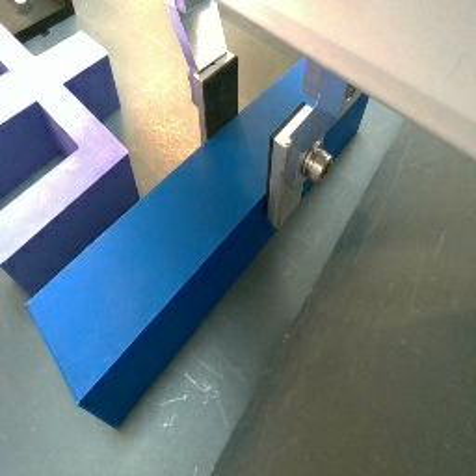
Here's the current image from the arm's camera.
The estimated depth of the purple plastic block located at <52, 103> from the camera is 6.3 in.
